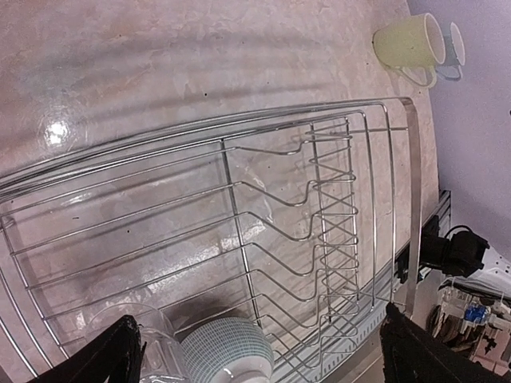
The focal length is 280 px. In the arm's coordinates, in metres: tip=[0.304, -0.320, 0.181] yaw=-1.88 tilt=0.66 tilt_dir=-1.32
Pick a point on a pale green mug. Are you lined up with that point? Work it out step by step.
Pale green mug: pixel (410, 43)
Where the gripper would land if lowered vertically: (150, 231)
Offset right in the image ≈ 0.337 m
Offset up in the image ≈ 0.230 m
Image right, in the arm's axes = (cos(yaw), sin(yaw)) = (cos(-1.88), sin(-1.88)) = (-0.304, -0.953)
Image up, in the arm's axes = (-sin(yaw), cos(yaw)) = (0.953, -0.304)
Move = offset right * image right + offset up * image up = 0.337 * (-0.304, -0.953) + 0.230 * (0.953, -0.304) = (0.117, -0.391) m
Goal = tip + move = (0.304, -0.320) + (0.117, -0.391) = (0.421, -0.711) m
Distance to move = sqrt(0.117^2 + (-0.391)^2) = 0.408 m
Lined up (within 0.02 m)? 0.408 >= 0.02, so no
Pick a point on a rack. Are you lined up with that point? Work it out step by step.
Rack: pixel (274, 215)
Where the gripper would land if lowered vertically: (150, 231)
Offset right in the image ≈ 0.137 m
Offset up in the image ≈ -0.004 m
Image right, in the arm's axes = (cos(yaw), sin(yaw)) = (cos(-1.88), sin(-1.88)) = (-0.304, -0.953)
Image up, in the arm's axes = (-sin(yaw), cos(yaw)) = (0.953, -0.304)
Move = offset right * image right + offset up * image up = 0.137 * (-0.304, -0.953) + (-0.004) * (0.953, -0.304) = (-0.045, -0.129) m
Goal = tip + move = (0.304, -0.320) + (-0.045, -0.129) = (0.259, -0.449) m
Distance to move = sqrt((-0.045)^2 + (-0.129)^2) = 0.137 m
Lined up (within 0.02 m)? 0.137 >= 0.02, so no
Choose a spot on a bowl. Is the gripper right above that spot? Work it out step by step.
Bowl: pixel (227, 350)
Where the gripper would land if lowered vertically: (150, 231)
Offset right in the image ≈ 0.043 m
Offset up in the image ≈ -0.108 m
Image right, in the arm's axes = (cos(yaw), sin(yaw)) = (cos(-1.88), sin(-1.88)) = (-0.304, -0.953)
Image up, in the arm's axes = (-sin(yaw), cos(yaw)) = (0.953, -0.304)
Move = offset right * image right + offset up * image up = 0.043 * (-0.304, -0.953) + (-0.108) * (0.953, -0.304) = (-0.116, -0.008) m
Goal = tip + move = (0.304, -0.320) + (-0.116, -0.008) = (0.188, -0.328) m
Distance to move = sqrt((-0.116)^2 + (-0.008)^2) = 0.116 m
Lined up (within 0.02 m)? 0.116 >= 0.02, so no
